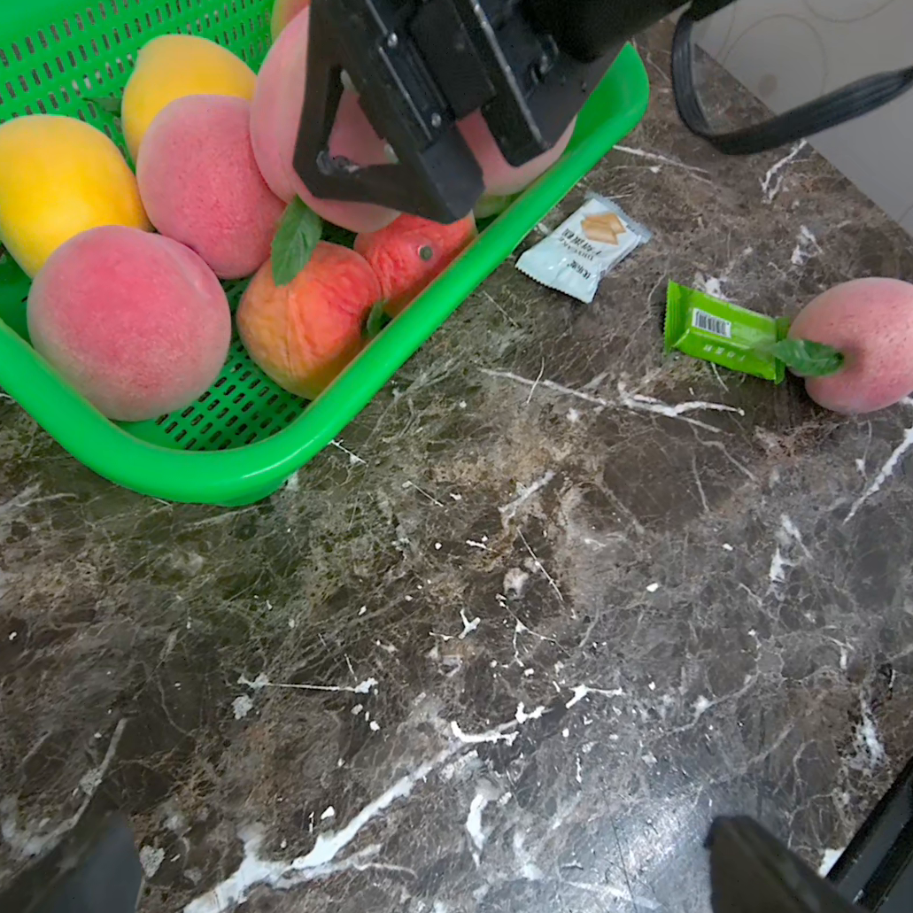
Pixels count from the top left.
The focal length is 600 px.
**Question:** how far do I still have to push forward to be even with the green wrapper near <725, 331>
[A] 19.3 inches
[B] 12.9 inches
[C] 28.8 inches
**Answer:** [B] 12.9 inches

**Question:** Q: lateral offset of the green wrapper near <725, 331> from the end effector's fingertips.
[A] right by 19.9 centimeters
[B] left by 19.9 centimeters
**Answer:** [A] right by 19.9 centimeters

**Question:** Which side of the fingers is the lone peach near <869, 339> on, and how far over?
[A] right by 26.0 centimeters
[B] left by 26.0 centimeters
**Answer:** [A] right by 26.0 centimeters

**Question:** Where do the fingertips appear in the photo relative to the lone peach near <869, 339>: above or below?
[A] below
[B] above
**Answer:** [A] below

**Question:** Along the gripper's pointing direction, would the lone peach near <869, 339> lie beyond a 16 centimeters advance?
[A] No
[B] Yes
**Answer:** [B] Yes

